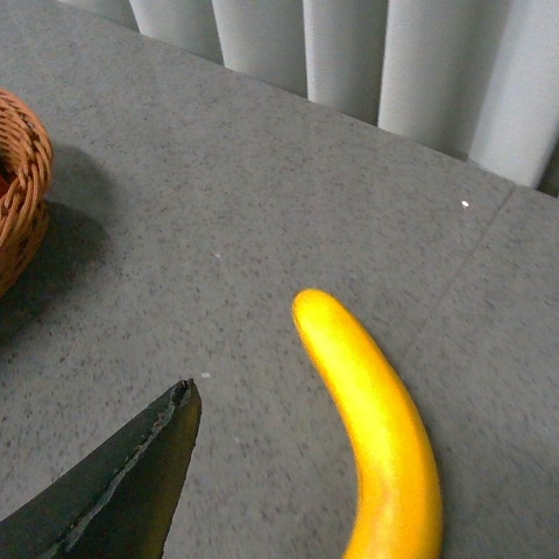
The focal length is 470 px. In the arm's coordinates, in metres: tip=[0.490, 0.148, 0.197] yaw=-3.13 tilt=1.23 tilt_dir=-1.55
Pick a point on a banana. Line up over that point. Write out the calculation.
Banana: pixel (398, 511)
Going straight down, the gripper lands at: (356, 532)
Offset right in the picture ≈ 0.018 m
Offset up in the picture ≈ 0.007 m
Picture right, in the arm's axes = (cos(yaw), sin(yaw)) = (cos(-3.13), sin(-3.13)) = (-1.000, -0.012)
Picture up, in the arm's axes = (-sin(yaw), cos(yaw)) = (0.012, -1.000)
Move = offset right · picture right + offset up · picture up = 0.018 · (-1.000, -0.012) + 0.007 · (0.012, -1.000) = (-0.018, -0.007) m
Goal = tip + move = (0.490, 0.148) + (-0.018, -0.007) = (0.472, 0.141) m
Distance to move = √((-0.018)² + (-0.007)²) = 0.019 m
Lined up before moving (within 0.02 m)? 0.019 < 0.02, so yes
